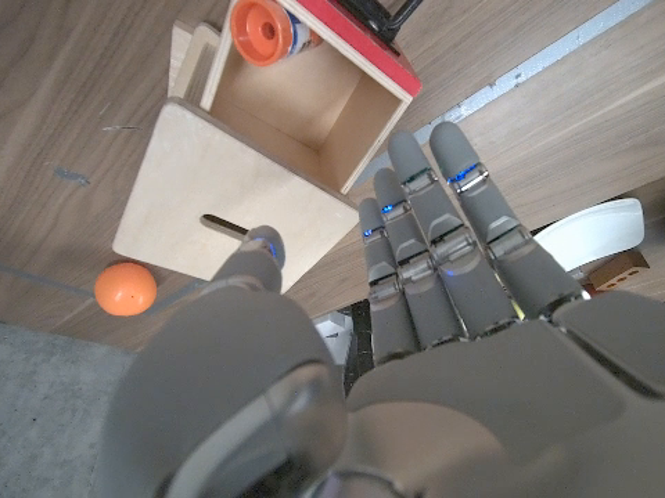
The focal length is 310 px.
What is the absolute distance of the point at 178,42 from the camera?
0.262 metres

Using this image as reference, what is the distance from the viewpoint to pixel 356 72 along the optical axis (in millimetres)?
274

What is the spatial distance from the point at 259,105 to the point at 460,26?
184 mm

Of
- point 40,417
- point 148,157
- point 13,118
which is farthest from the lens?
point 40,417

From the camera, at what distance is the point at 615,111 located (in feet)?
1.028

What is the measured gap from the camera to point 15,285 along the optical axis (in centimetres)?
56.5

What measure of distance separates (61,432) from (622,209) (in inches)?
44.25

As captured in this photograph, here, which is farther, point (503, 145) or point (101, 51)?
point (503, 145)

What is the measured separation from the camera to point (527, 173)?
381 millimetres

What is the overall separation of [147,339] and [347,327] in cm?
46.7

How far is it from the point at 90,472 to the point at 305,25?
875mm

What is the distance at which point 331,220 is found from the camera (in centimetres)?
25.8

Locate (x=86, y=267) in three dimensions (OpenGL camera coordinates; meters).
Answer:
(-0.379, -0.029, -0.527)

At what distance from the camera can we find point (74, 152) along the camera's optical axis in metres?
0.362

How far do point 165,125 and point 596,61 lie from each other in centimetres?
37.3

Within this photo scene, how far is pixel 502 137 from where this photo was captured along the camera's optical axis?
13.37 inches

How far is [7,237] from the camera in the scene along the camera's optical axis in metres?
0.467

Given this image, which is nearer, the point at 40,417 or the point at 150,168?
the point at 150,168

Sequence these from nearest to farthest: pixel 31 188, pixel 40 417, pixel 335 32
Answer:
1. pixel 335 32
2. pixel 31 188
3. pixel 40 417

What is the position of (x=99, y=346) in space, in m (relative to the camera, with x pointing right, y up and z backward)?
(-0.532, -0.210, -0.767)

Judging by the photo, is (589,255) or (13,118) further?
(589,255)

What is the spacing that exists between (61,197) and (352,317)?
515 mm

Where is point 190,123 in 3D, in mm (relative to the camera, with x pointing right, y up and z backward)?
(-81, 67, -194)
